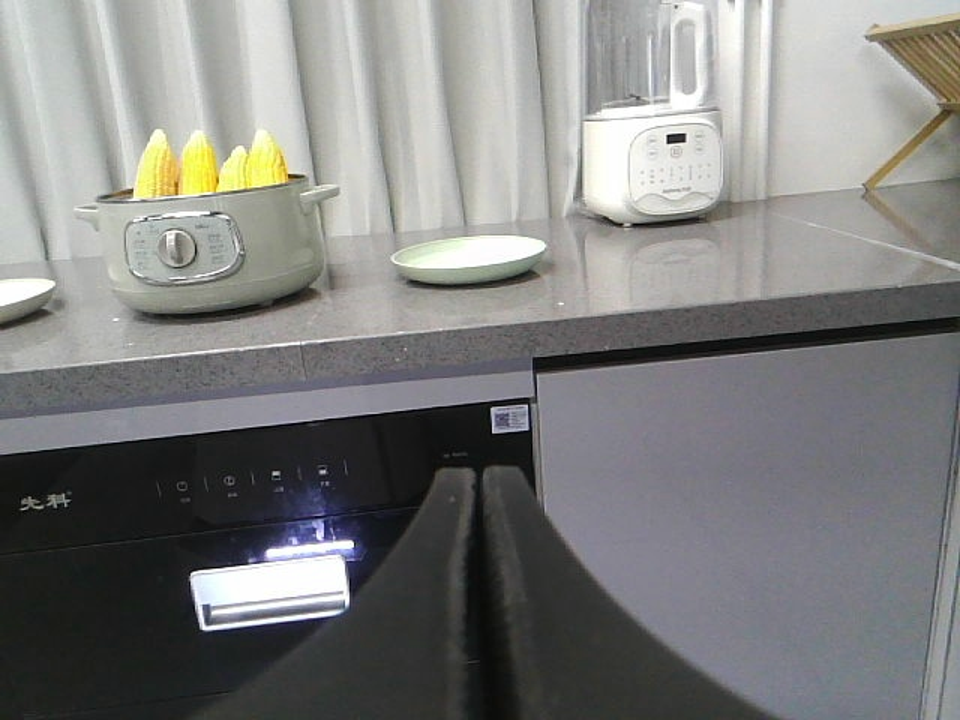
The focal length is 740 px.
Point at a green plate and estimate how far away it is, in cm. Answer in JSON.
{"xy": [474, 254], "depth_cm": 102.5}
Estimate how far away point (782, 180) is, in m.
1.38
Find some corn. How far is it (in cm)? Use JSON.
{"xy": [158, 171], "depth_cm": 91.7}
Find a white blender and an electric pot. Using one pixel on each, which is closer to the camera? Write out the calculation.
White blender: pixel (651, 123), depth ≈ 112.8 cm
Electric pot: pixel (212, 251), depth ≈ 79.7 cm
Comparison: 79.7 < 112.8
Answer: electric pot
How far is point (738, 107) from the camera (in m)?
1.32
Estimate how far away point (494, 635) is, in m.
0.09
